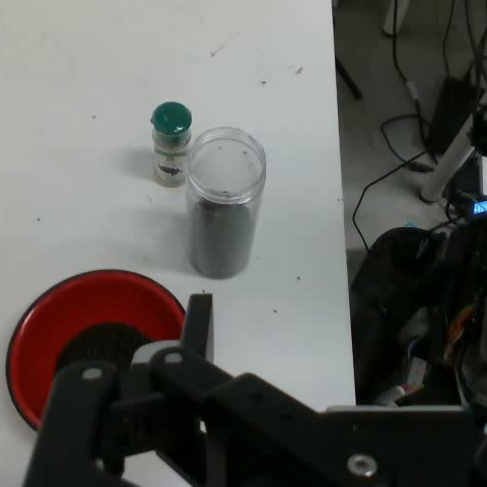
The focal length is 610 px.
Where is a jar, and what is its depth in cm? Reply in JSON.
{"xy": [225, 161], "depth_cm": 48.0}
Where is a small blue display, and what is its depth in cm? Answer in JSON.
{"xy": [483, 207], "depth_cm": 94.7}
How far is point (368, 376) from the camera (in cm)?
101.2
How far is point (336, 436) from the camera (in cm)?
10.2
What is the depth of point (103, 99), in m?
0.70
